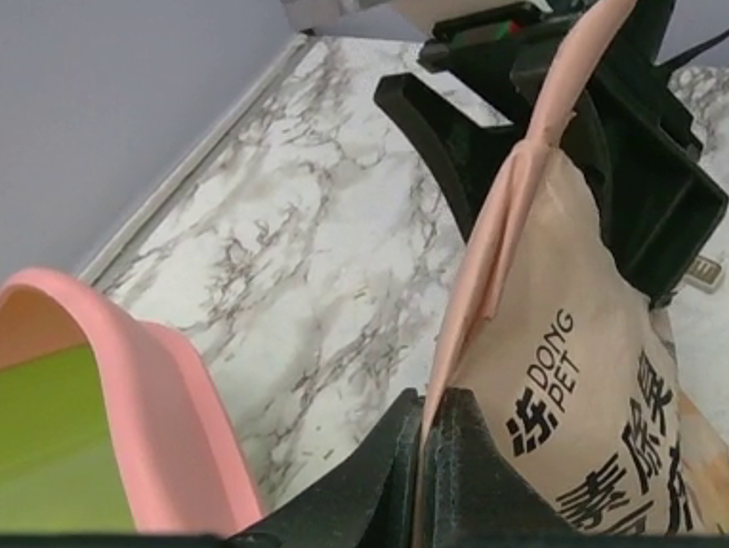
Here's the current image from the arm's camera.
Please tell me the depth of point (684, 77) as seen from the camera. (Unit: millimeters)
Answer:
around 662 mm
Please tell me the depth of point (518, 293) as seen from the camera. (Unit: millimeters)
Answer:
around 170 mm
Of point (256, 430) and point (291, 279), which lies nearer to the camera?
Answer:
point (256, 430)
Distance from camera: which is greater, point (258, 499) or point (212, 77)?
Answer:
point (212, 77)
